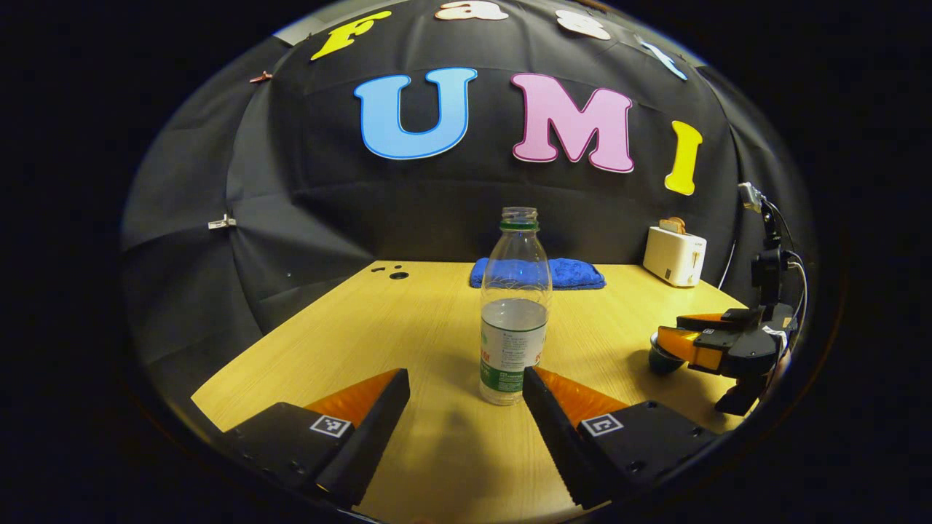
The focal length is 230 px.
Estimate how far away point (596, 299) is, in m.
0.41
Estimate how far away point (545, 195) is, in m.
0.49
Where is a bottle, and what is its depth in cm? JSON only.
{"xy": [515, 277], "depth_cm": 15.3}
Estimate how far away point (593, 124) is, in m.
0.39
